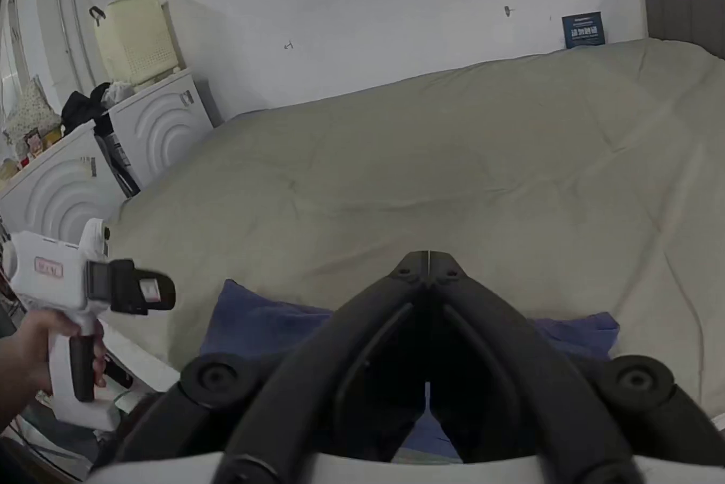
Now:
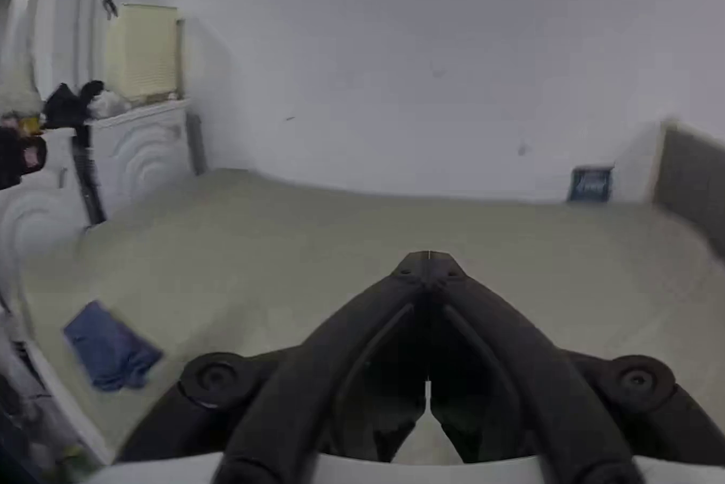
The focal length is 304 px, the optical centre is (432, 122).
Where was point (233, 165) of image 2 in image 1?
[246, 108]
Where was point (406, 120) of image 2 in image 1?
[392, 10]
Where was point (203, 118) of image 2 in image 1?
[209, 78]
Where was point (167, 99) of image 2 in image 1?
[172, 72]
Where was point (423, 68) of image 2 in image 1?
out of view
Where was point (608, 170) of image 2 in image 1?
[596, 14]
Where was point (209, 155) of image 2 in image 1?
[222, 108]
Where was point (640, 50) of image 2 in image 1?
out of view
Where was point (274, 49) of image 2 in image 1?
out of view
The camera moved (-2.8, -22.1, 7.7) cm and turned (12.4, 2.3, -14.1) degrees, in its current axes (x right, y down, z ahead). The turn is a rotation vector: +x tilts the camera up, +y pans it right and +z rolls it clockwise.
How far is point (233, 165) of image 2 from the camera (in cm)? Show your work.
Match in image 1: (246, 108)
Lens distortion: too large to triangulate
Depth by eye ≈ 134.1 cm
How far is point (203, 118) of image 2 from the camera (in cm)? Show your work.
Match in image 1: (209, 78)
Lens distortion: too large to triangulate
Depth by eye ≈ 133.3 cm
